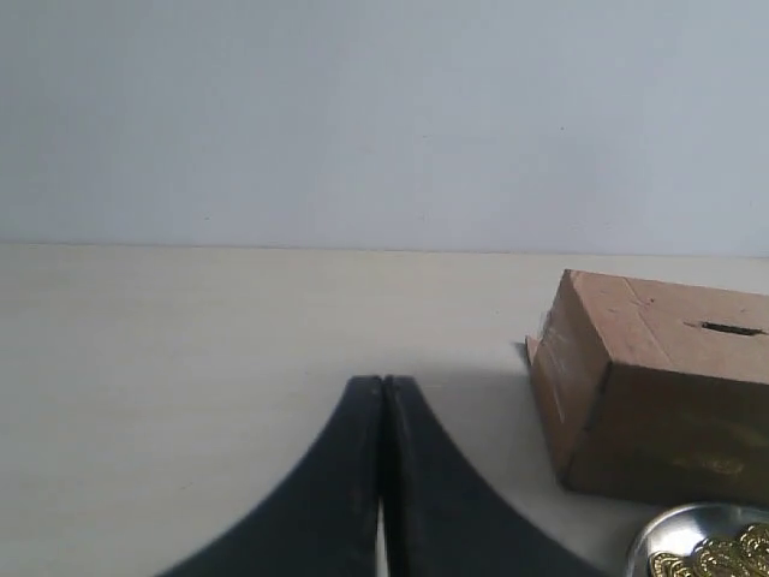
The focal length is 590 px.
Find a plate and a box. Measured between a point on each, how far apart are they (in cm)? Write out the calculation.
Plate: pixel (660, 545), depth ~ 35.3 cm
Box: pixel (655, 385), depth ~ 35.5 cm
Difference across the image ~ 9.4 cm
Depth difference = 35.5 - 35.3 = 0.2 cm
Total distance = sqrt(difference across the image**2 + depth difference**2) = sqrt(9.4**2 + 0.2**2) = 9.4 cm
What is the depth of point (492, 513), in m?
0.072
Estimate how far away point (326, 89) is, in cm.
62.4
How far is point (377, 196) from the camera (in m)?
0.691
